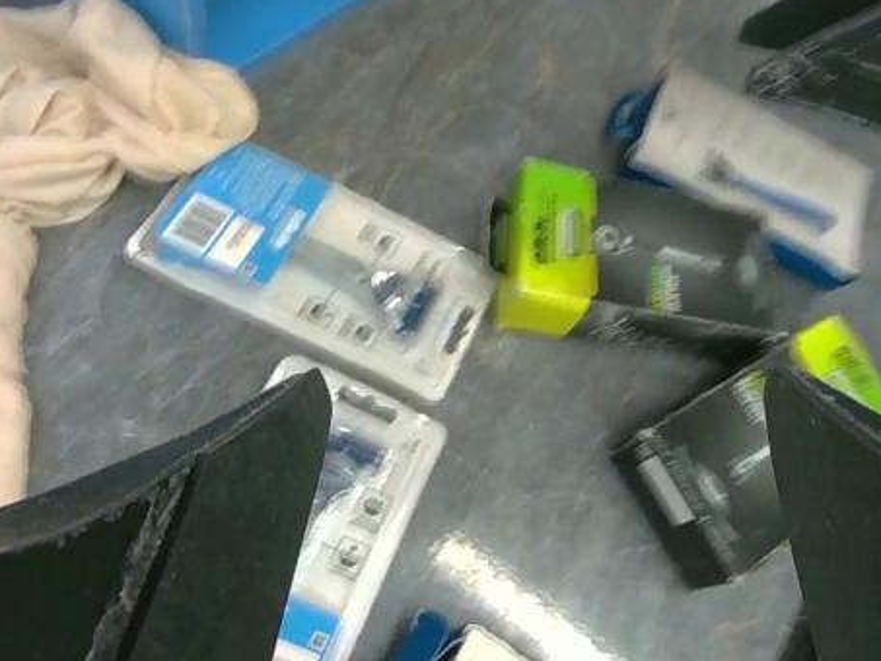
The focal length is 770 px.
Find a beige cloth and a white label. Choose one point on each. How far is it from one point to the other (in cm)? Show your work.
Beige cloth: pixel (47, 104), depth ≈ 40.0 cm
White label: pixel (652, 469), depth ≈ 43.8 cm
Offset in the image plane ≈ 38.2 cm
Depth offset = 43.8 − 40.0 = 3.8 cm
Total distance = √(offset in the image plane² + depth offset²) = √(38.2² + 3.8²) = 38.4 cm
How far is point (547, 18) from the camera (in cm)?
63.0
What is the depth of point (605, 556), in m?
0.45
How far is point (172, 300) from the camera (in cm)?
42.7
